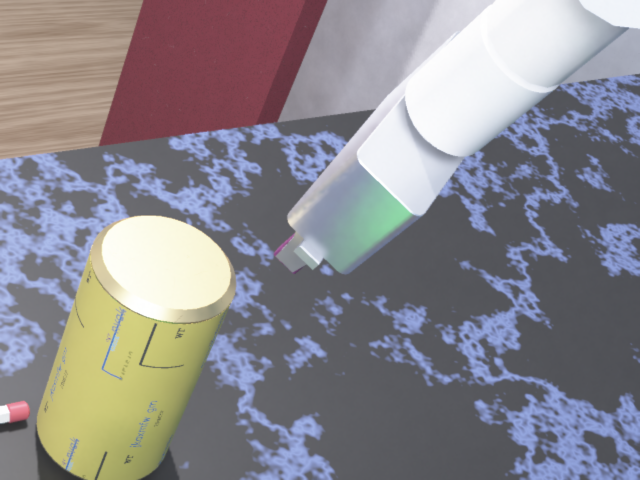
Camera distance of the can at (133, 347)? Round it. 55 cm
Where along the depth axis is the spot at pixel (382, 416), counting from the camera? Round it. 71 cm
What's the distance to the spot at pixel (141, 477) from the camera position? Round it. 62 cm
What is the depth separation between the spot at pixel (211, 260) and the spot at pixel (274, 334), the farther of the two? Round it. 16 cm
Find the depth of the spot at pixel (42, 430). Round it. 61 cm
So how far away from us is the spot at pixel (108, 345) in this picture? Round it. 55 cm
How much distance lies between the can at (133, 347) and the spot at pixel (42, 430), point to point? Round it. 9 cm
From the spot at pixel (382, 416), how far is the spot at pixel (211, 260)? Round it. 19 cm
